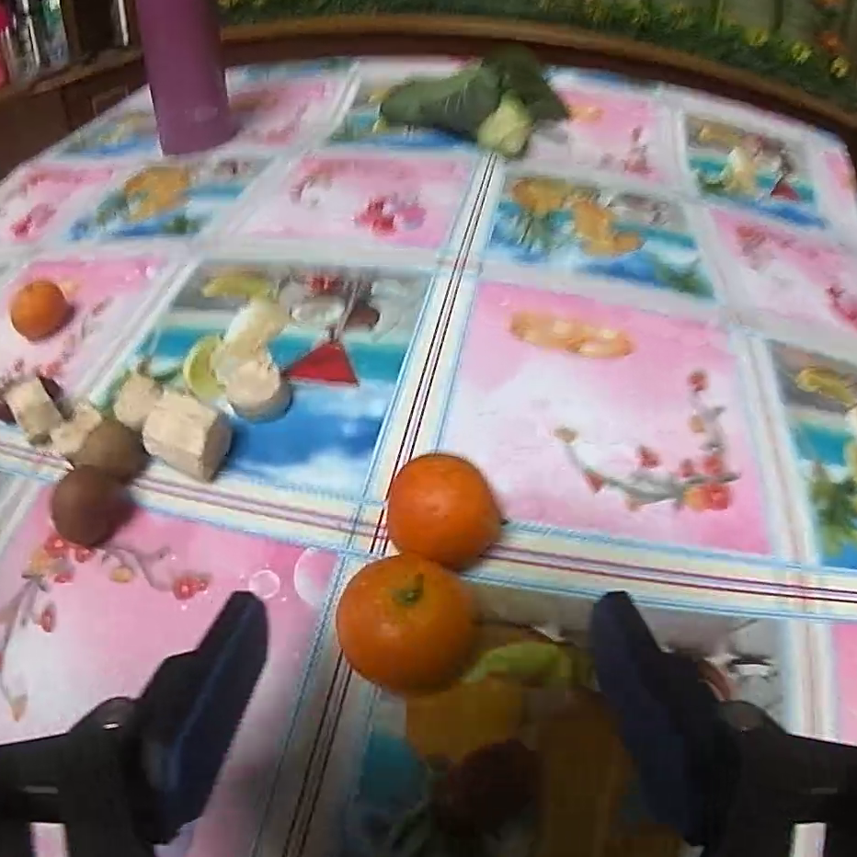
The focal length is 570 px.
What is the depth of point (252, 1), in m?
0.971
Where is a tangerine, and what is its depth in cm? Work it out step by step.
Position in the image: (405, 614)
Edges: (336, 624), (474, 624)
Size in the image = 474 − 336 = 138 px
Real size ≈ 3.4 cm
Depth = focal length × real size / size in the image = 570 × 3.4 / 138 = 14.0 cm
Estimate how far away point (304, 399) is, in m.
0.212
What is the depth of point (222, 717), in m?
0.085
